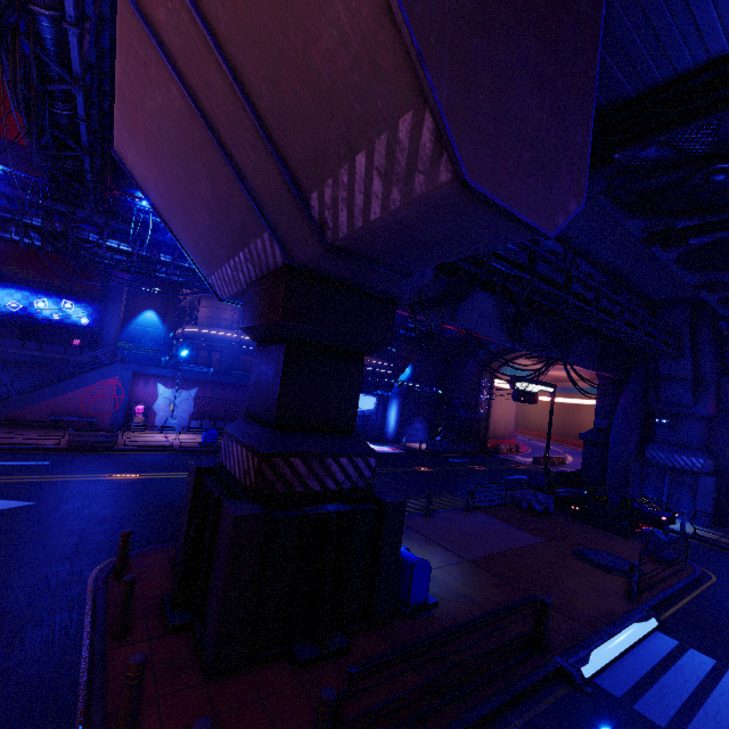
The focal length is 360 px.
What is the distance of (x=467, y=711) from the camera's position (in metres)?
6.15

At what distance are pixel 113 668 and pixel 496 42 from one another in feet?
34.1

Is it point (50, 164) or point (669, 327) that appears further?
point (669, 327)

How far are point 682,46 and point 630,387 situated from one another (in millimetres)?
24048

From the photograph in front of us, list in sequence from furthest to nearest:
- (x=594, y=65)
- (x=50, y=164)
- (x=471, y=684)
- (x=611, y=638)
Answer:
(x=50, y=164), (x=611, y=638), (x=471, y=684), (x=594, y=65)

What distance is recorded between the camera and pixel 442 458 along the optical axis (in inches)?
1300

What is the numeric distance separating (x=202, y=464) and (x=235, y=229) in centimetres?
578

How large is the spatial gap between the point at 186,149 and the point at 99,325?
35.4 metres

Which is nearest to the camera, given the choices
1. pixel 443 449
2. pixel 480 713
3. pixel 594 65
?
pixel 594 65

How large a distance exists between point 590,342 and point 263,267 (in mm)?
22411

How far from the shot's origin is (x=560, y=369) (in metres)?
54.7

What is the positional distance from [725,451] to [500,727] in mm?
26664

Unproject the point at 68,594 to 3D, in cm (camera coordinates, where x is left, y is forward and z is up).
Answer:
(651, 803, -506)

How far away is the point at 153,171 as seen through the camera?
30.2 feet

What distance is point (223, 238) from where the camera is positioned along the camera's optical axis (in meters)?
8.79

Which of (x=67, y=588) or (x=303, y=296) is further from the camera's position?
(x=67, y=588)

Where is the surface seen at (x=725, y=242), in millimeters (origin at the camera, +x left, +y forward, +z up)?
(-12216, 12352, 4149)

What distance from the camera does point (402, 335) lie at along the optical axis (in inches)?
1363

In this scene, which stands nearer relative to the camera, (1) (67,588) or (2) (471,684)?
(2) (471,684)

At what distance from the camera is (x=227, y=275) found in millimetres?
10141

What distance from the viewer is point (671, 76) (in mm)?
7883

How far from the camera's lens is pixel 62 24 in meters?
10.5

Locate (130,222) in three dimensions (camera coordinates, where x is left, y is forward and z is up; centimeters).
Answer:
(1282, 1997, 777)
